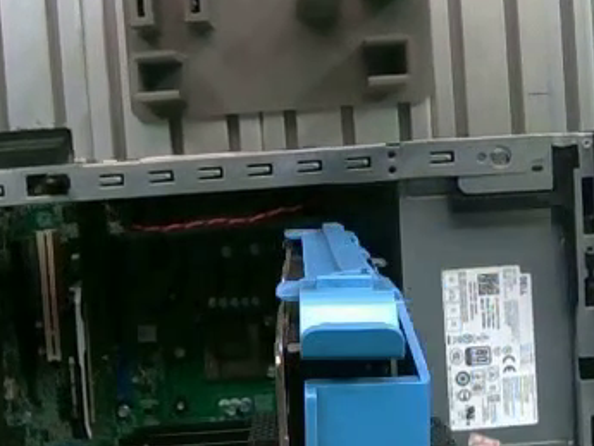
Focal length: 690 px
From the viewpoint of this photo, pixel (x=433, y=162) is 31 cm away.
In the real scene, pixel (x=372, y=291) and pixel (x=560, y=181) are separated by 22 cm, point to point.
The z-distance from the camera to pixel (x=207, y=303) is 47 cm.
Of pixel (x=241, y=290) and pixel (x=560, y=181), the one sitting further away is pixel (x=241, y=290).
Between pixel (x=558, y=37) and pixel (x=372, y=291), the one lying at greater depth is pixel (x=558, y=37).
